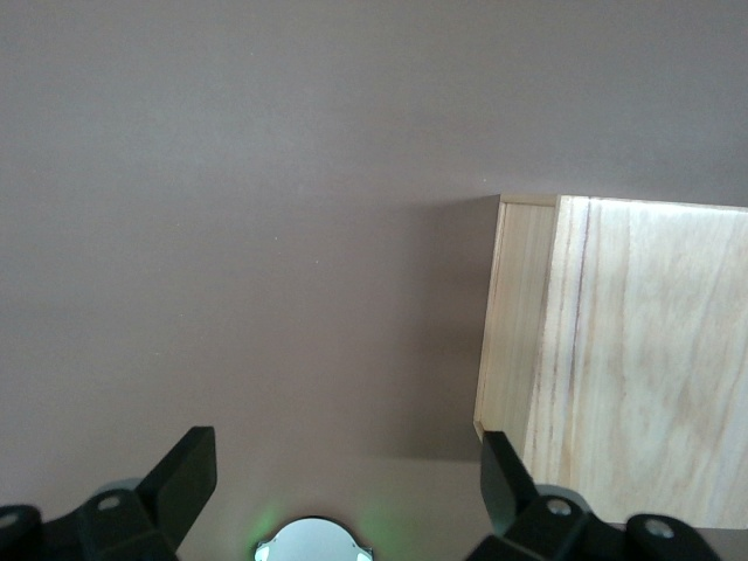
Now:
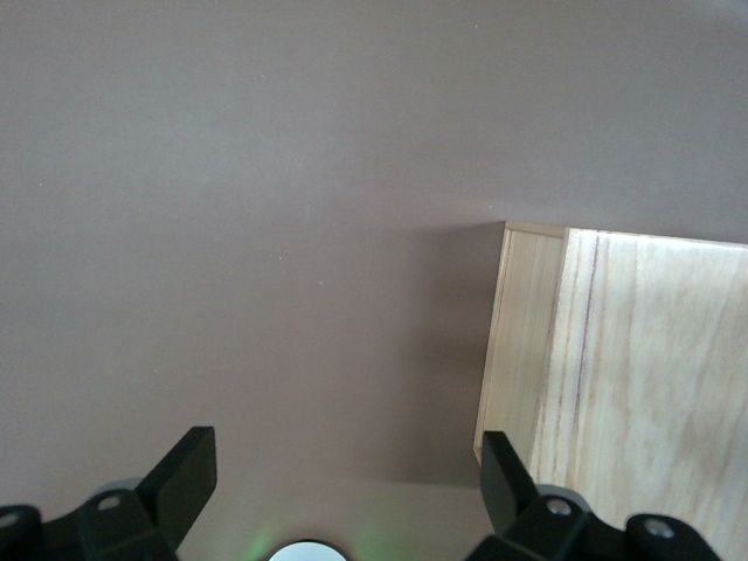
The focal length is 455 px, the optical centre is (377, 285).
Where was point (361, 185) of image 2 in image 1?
[354, 162]
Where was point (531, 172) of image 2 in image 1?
[525, 144]
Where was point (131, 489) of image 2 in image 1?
on the gripper
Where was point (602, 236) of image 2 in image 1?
[594, 203]
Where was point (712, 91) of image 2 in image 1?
[710, 54]
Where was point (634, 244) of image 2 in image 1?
[626, 210]
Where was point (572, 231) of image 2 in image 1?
[563, 199]
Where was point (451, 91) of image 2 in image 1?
[442, 64]
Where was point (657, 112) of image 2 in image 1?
[653, 78]
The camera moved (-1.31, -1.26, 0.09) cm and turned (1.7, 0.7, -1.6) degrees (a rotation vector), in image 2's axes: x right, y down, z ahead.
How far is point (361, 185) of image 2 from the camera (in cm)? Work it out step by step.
In image 1: (354, 162)
Lens distortion: small
With the camera's turn undone = (354, 162) rotated by (-1.7, -0.7, 1.6) degrees = (352, 176)
Disparity in x = 352 − 361 = -9 px, too small to triangulate
Estimated depth ≈ 62.0 cm
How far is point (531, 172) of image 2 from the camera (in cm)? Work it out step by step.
In image 1: (525, 144)
Lens distortion: small
With the camera's turn undone = (525, 144) rotated by (-1.7, -0.7, 1.6) degrees = (521, 163)
Disparity in x = 521 − 531 = -10 px
Pixels from centre = 521 − 377 = 144 px
Depth = (focal length × move right − pixels from centre × move ahead) ÷ disparity = (455 × (-1.31) − 144 × 0.09) ÷ (-10) = (-596.05 − 12.96) ÷ (-10) = -609.01 ÷ (-10) = 60.9 cm
